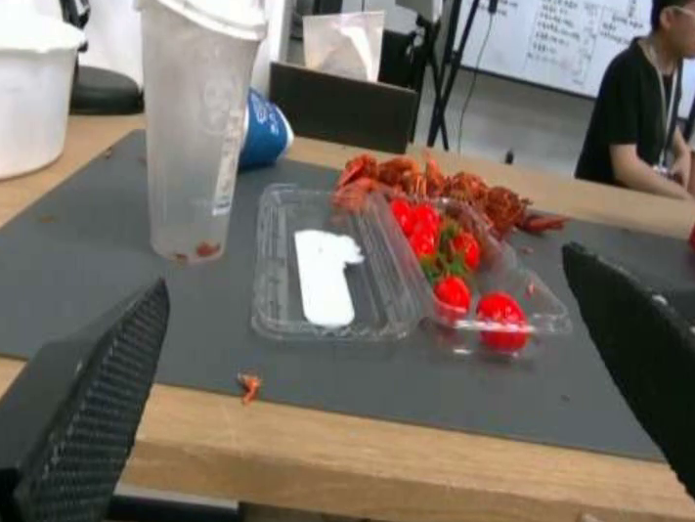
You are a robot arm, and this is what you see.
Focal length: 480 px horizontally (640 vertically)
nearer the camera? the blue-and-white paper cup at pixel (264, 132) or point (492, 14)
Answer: the blue-and-white paper cup at pixel (264, 132)
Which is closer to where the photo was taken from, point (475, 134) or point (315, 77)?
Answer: point (315, 77)
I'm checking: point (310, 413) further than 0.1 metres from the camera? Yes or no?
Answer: yes
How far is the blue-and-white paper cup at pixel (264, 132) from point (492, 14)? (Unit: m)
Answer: about 2.287 metres
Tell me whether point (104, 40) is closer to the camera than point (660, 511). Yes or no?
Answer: no
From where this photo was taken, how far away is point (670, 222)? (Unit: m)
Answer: about 0.766 metres
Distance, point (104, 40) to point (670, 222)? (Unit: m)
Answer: about 0.941 metres
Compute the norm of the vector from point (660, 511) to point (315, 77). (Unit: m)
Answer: about 0.580 metres
